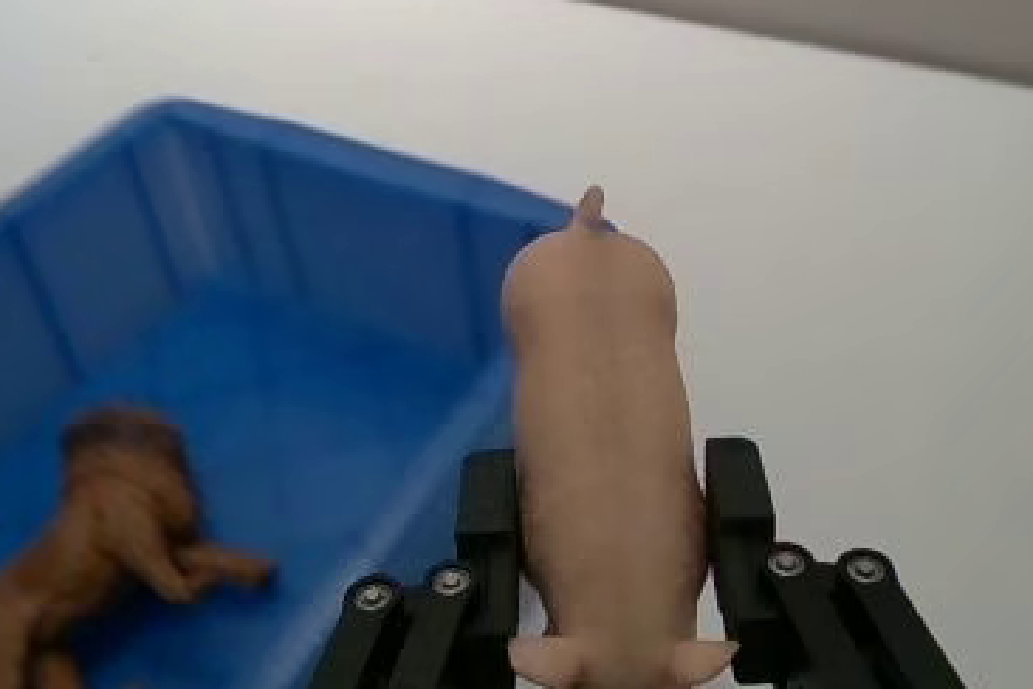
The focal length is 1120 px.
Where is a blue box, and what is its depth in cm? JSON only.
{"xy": [23, 314], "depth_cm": 33.4}
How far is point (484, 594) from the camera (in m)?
0.141
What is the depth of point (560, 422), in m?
0.157
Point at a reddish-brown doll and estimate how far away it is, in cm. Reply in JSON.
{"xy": [63, 605], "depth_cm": 27.1}
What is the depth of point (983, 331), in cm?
37.2
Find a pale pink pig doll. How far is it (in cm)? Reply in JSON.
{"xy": [599, 436], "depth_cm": 15.5}
